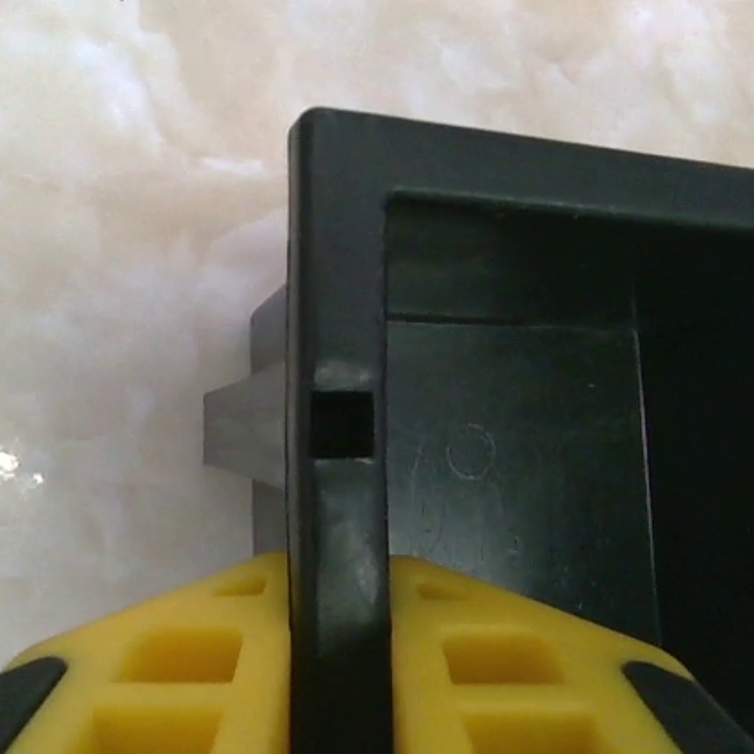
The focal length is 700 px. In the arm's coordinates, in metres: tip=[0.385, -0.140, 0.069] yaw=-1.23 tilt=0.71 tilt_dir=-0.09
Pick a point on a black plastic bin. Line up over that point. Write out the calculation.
Black plastic bin: at (608, 384)
Where the gripper would land: (253, 542)
Gap right in the picture ≈ 0.088 m
Gap up in the picture ≈ 0.036 m
Picture right, in the arm's axes = (cos(yaw), sin(yaw)) = (cos(-1.23), sin(-1.23)) = (0.334, -0.942)
Picture up, in the arm's axes = (-sin(yaw), cos(yaw)) = (0.942, 0.334)
Move = gap right · picture right + gap up · picture up = 0.088 · (0.334, -0.942) + 0.036 · (0.942, 0.334) = (0.063, -0.071) m
Goal = tip + move = (0.385, -0.140) + (0.063, -0.071) = (0.448, -0.211) m
Length of the move = √(0.063² + (-0.071)²) = 0.095 m
Already lined up (within 0.02 m)? 0.095 ≥ 0.02, so no
